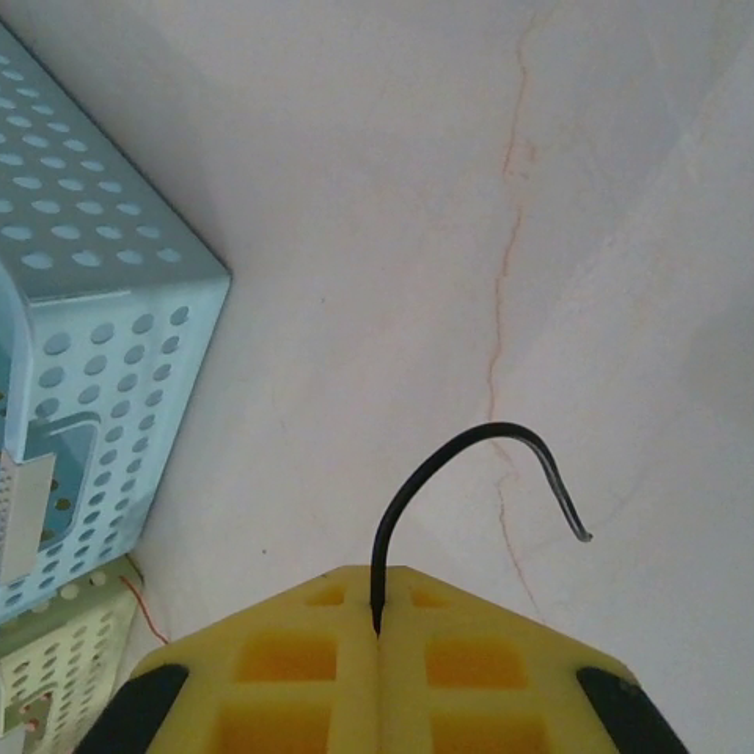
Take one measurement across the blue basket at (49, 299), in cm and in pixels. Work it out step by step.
True size ~ 24.1 cm
Opposite edges: (51, 79), (51, 594)
Size in the image = 594 - 79 = 515 px
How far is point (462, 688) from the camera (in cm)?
6.0
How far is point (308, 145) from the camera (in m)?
0.197
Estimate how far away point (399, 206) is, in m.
0.179
